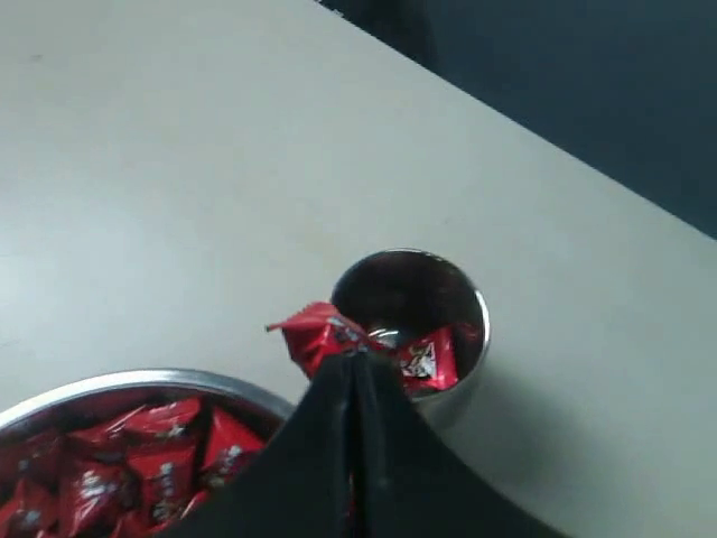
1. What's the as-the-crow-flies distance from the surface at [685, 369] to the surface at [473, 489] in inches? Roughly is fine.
I'd say 11 inches.
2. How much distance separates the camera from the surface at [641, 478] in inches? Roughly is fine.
10 inches, roughly.
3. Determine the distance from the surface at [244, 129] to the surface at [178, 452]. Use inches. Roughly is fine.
Roughly 9 inches in a straight line.
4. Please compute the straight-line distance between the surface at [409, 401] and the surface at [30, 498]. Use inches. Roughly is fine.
Straight line: 8 inches.
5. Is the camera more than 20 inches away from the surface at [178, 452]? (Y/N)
N
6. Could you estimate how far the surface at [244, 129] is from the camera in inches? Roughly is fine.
It's about 15 inches away.
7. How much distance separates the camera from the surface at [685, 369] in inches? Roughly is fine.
Looks like 11 inches.
